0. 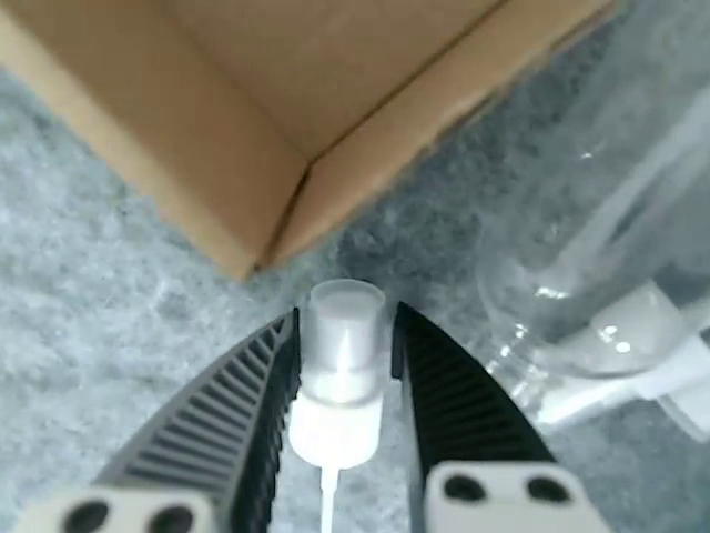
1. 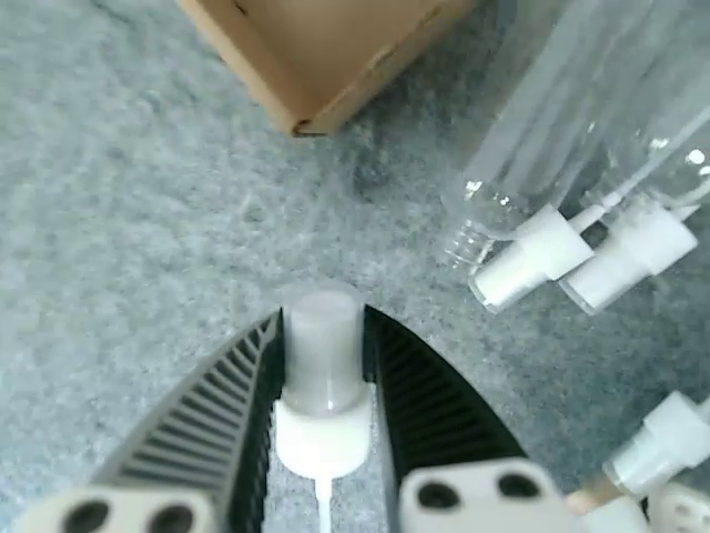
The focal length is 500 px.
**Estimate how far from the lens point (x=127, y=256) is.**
0.202 m

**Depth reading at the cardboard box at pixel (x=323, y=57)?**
0.176 m

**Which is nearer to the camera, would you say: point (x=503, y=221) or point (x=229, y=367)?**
point (x=229, y=367)

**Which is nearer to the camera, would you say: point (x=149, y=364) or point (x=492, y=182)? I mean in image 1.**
point (x=492, y=182)

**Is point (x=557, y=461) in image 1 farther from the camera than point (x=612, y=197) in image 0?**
yes

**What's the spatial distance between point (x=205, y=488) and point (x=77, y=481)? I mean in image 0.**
0.106 m

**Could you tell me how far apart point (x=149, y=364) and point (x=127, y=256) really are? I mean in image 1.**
0.048 m

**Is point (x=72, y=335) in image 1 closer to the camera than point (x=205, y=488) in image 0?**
no

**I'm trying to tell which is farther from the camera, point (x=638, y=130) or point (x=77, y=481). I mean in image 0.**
point (x=77, y=481)

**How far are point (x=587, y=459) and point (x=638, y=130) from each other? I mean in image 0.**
0.093 m

